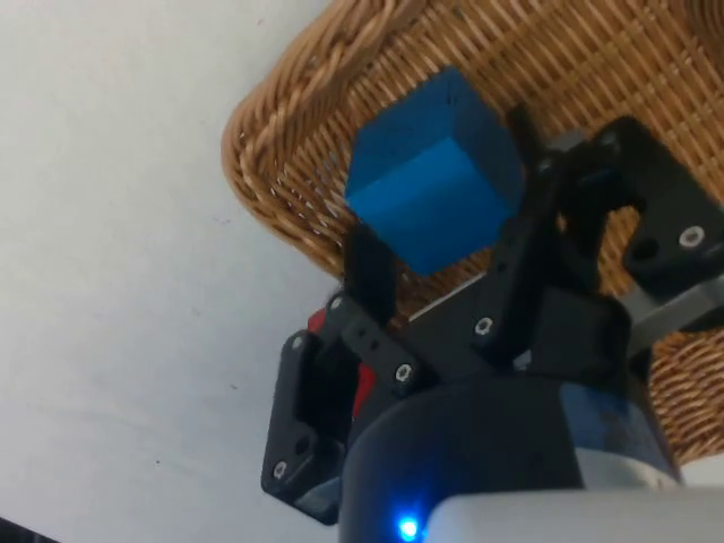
Input: Guess how far the spot at pixel (x=2, y=283) is from the lens. (in mm) Leave out the unit.
Output: 387
Input: Do you think the spot at pixel (x=207, y=172) or the spot at pixel (x=455, y=156) is closer to the camera?
Output: spot at pixel (x=455, y=156)
Input: how far away is the spot at pixel (x=501, y=32) from the camera in this shot
(in mm) Leave out the unit.
Output: 271
Input: Does the spot at pixel (x=617, y=96) appear closer to the camera than the spot at pixel (x=353, y=46) in this picture? Write 1 for yes and 0 for no.
Output: 0
Input: Checking: how far is the spot at pixel (x=279, y=153) from my camera right now? (in mm) Leave out the unit.
Output: 261
Input: From the spot at pixel (x=279, y=153), how far is the spot at pixel (x=455, y=156)? (in mm) Leave out the unit.
Output: 70
